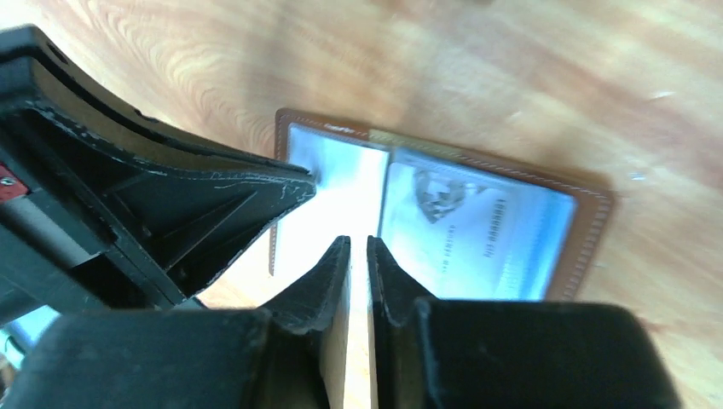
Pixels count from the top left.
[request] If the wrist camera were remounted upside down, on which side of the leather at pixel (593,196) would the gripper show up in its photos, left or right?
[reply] Right
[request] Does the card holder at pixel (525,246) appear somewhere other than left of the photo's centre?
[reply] Yes
